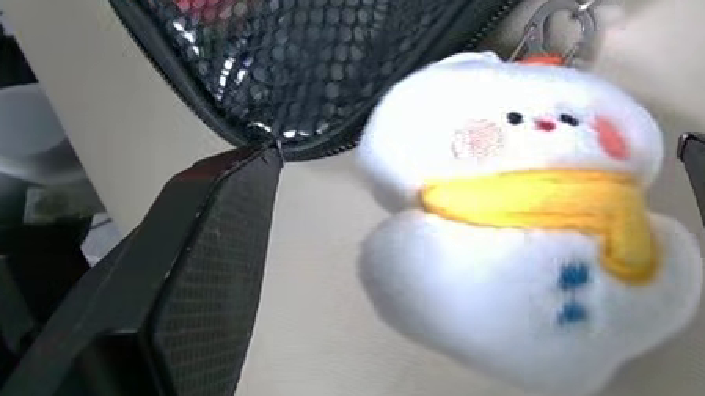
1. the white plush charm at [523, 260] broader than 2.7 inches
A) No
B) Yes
A
